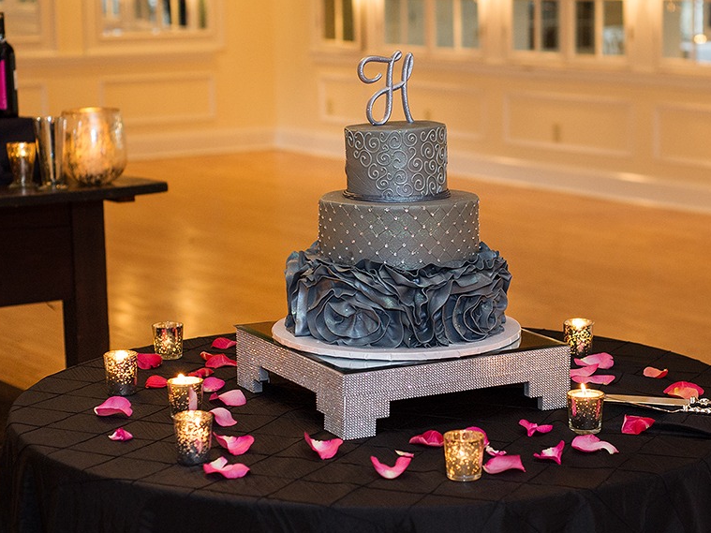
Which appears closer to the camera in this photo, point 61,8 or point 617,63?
point 617,63

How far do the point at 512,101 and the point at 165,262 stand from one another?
3.47 meters

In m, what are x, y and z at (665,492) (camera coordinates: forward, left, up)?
(1.80, -0.40, -0.29)

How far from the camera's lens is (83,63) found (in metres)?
10.9

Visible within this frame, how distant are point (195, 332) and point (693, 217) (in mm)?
3666

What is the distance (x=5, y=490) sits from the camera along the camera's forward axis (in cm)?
207

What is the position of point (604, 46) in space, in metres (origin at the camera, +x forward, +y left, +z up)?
(8.87, -1.59, 1.41)

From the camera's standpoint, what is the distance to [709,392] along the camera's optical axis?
2.18 meters

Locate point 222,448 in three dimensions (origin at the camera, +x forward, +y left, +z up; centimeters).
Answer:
(194, 18, -25)

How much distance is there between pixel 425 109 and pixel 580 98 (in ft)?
5.49

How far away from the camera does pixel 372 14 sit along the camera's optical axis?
35.2ft

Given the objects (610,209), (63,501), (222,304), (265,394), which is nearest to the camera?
(63,501)

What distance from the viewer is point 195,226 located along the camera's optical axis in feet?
26.5

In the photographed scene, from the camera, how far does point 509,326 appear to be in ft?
7.11

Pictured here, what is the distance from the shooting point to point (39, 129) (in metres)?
3.56

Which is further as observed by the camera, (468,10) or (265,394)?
(468,10)

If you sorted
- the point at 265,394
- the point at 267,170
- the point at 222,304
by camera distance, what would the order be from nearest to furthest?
1. the point at 265,394
2. the point at 222,304
3. the point at 267,170

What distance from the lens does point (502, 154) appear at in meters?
9.75

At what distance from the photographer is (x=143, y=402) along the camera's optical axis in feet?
7.20

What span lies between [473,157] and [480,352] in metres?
8.01

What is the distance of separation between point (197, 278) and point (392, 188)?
4593mm

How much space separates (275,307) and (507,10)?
14.1 feet

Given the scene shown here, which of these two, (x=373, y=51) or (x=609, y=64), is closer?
(x=609, y=64)
